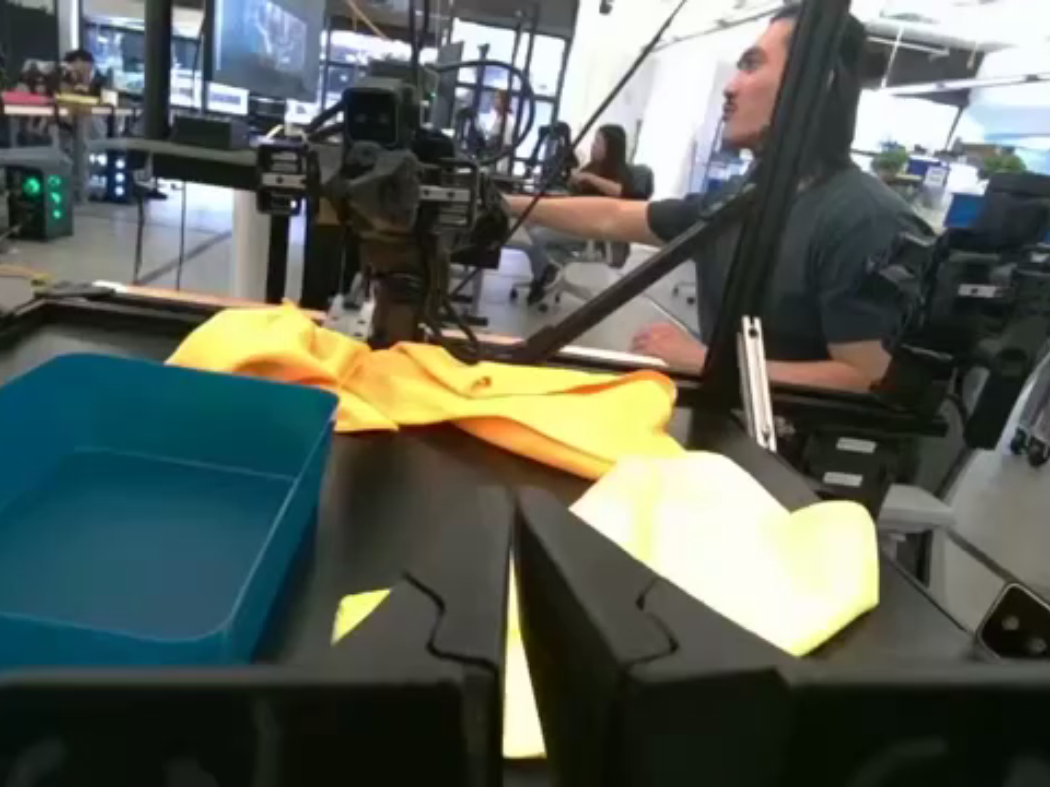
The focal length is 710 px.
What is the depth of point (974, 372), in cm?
78.5
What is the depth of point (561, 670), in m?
0.080
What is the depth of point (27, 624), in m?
0.243
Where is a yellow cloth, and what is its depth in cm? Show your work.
Position in the image: (576, 418)
Edge pixels: (181, 343), (665, 433)
Size in pixels = sqrt((665 - 181)**2 + (433 - 343)**2) = 492 px
Actual size ~ 42.0 cm
Depth = focal length * actual size / size in pixels = 710 * 42.0 / 492 = 60.6 cm
